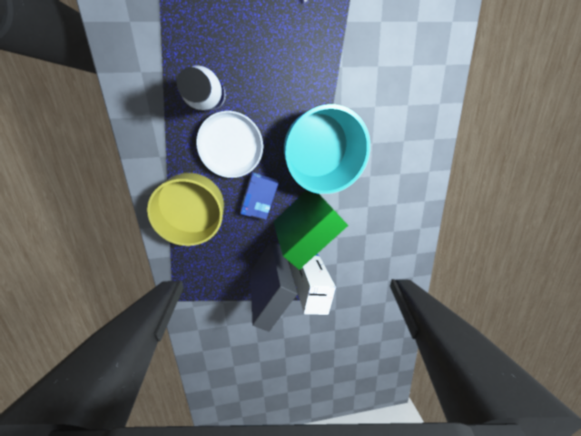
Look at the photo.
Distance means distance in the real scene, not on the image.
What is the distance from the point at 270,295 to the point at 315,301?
59mm

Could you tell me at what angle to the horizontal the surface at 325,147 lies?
0°

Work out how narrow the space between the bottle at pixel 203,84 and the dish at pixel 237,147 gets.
6mm

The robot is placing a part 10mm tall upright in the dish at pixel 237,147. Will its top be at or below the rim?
yep

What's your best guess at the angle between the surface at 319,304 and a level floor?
0°

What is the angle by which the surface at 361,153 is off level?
85°

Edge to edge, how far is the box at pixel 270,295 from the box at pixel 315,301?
12mm

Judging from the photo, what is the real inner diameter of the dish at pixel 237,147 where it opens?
87mm

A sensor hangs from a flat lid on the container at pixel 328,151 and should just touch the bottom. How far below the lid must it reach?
62mm

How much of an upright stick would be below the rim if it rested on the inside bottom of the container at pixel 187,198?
40mm

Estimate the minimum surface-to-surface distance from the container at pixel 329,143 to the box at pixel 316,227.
5mm

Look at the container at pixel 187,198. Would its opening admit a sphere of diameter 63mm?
yep

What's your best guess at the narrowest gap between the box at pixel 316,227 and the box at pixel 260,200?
18mm

